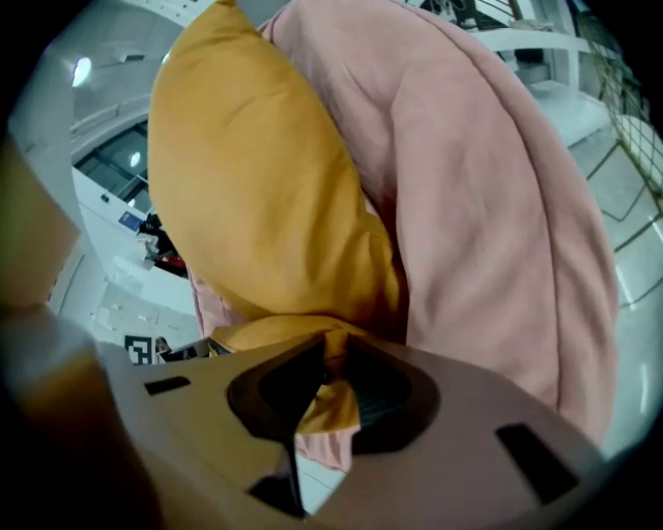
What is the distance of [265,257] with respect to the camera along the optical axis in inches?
5.65

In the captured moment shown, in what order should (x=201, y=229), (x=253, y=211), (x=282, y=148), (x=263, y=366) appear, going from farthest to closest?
(x=201, y=229)
(x=253, y=211)
(x=282, y=148)
(x=263, y=366)

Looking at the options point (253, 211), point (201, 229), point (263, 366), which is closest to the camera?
point (263, 366)

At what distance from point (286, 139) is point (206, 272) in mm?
196

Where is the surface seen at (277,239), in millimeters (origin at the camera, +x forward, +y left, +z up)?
(136, 54, 20)

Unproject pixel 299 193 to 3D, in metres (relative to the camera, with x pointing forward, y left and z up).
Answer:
(0.122, 0.031, 0.057)

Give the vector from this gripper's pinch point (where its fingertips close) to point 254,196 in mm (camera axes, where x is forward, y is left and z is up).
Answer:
(11, 63, 109)

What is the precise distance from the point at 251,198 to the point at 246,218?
0.021 meters

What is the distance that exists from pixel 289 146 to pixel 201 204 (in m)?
0.109

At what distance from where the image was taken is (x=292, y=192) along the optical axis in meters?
0.120

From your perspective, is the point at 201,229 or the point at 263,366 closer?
the point at 263,366

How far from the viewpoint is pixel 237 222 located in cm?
13.7

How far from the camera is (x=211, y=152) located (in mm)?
96

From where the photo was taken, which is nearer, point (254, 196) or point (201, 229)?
point (254, 196)

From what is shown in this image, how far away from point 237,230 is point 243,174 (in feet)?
0.186

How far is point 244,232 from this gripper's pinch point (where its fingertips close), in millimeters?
122

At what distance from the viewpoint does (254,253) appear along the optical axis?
145mm

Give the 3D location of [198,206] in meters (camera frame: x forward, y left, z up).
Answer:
(0.127, 0.145, 0.058)

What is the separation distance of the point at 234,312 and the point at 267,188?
0.341 meters

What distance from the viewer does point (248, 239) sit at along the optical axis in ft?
0.467

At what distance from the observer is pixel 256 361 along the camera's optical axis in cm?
6.2

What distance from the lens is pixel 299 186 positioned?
0.119 meters

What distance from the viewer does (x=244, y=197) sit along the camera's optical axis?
0.118m

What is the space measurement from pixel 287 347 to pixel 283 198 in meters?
0.111

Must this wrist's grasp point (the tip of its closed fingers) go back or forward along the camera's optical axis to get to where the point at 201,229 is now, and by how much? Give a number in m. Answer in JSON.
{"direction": "forward", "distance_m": 0.041}
